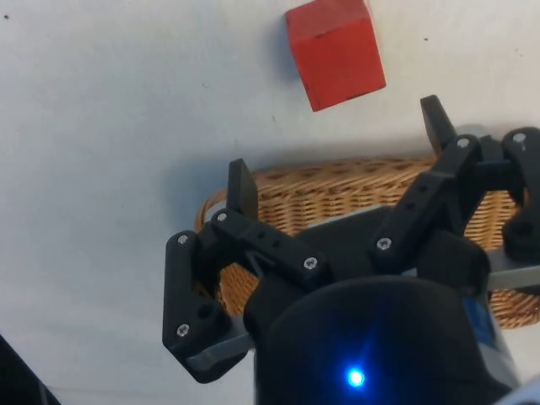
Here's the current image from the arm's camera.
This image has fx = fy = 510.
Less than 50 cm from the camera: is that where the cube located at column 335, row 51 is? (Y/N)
Y
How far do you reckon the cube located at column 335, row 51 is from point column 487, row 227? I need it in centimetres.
approximately 24.3 cm
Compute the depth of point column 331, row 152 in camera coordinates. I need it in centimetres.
approximately 41.4 cm
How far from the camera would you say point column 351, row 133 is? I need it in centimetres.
approximately 40.3 cm
